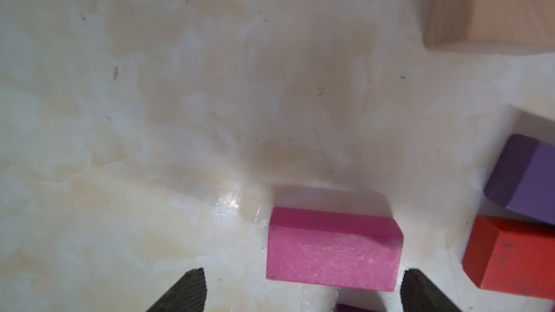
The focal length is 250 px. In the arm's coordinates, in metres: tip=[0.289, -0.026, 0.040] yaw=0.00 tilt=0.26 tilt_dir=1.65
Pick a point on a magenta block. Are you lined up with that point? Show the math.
Magenta block: pixel (325, 248)
Spot straight below the gripper: (299, 256)
Error right in the picture: about 0.011 m
Error up in the picture: about 0.004 m
Picture right, in the arm's axes = (cos(yaw), sin(yaw)) = (cos(0.00), sin(0.00)) = (1.000, 0.000)
Picture up, in the arm's axes = (-sin(yaw), cos(yaw)) = (0.000, 1.000)
Move = error right * picture right + error up * picture up = 0.011 * (1.000, 0.000) + 0.004 * (0.000, 1.000) = (0.011, 0.004) m
Goal = tip + move = (0.289, -0.026) + (0.011, 0.004) = (0.300, -0.022) m
Length of the move = sqrt(0.011^2 + 0.004^2) = 0.012 m
Lined up (within 0.02 m)? 0.012 < 0.02, so yes
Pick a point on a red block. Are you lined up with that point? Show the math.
Red block: pixel (523, 258)
Spot straight below the gripper: (299, 256)
Error right in the picture: about 0.100 m
Error up in the picture: about -0.001 m
Picture right, in the arm's axes = (cos(yaw), sin(yaw)) = (cos(0.00), sin(0.00)) = (1.000, 0.000)
Picture up, in the arm's axes = (-sin(yaw), cos(yaw)) = (0.000, 1.000)
Move = error right * picture right + error up * picture up = 0.100 * (1.000, 0.000) + (-0.001) * (0.000, 1.000) = (0.100, -0.001) m
Goal = tip + move = (0.289, -0.026) + (0.100, -0.001) = (0.389, -0.027) m
Length of the move = sqrt(0.100^2 + (-0.001)^2) = 0.100 m
Lined up (within 0.02 m)? 0.100 >= 0.02, so no
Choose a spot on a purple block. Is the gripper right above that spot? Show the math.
Purple block: pixel (550, 184)
Spot straight below the gripper: (299, 256)
Error right in the picture: about 0.105 m
Error up in the picture: about 0.032 m
Picture right, in the arm's axes = (cos(yaw), sin(yaw)) = (cos(0.00), sin(0.00)) = (1.000, 0.000)
Picture up, in the arm's axes = (-sin(yaw), cos(yaw)) = (0.000, 1.000)
Move = error right * picture right + error up * picture up = 0.105 * (1.000, 0.000) + 0.032 * (0.000, 1.000) = (0.105, 0.032) m
Goal = tip + move = (0.289, -0.026) + (0.105, 0.032) = (0.394, 0.006) m
Length of the move = sqrt(0.105^2 + 0.032^2) = 0.110 m
Lined up (within 0.02 m)? 0.110 >= 0.02, so no
